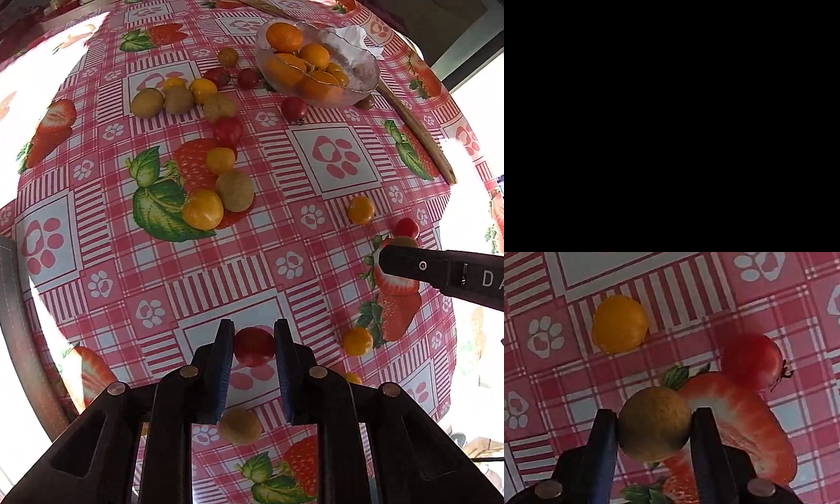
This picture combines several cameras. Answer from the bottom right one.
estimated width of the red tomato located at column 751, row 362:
24 mm
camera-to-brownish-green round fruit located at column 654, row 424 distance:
111 mm
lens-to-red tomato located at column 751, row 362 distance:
128 mm
